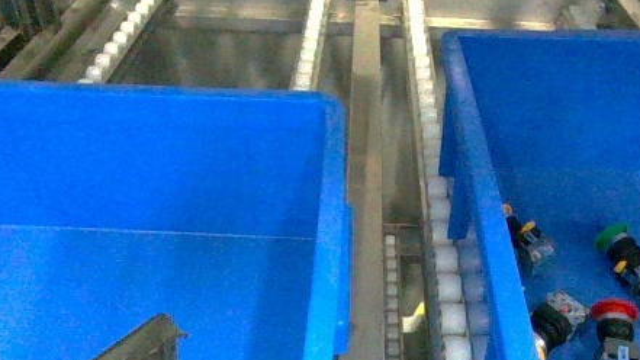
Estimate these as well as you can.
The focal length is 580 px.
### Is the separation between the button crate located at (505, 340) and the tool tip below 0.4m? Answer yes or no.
Yes.

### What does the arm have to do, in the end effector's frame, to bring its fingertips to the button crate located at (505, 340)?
0.075m right; 0.157m down; 0.172m forward.

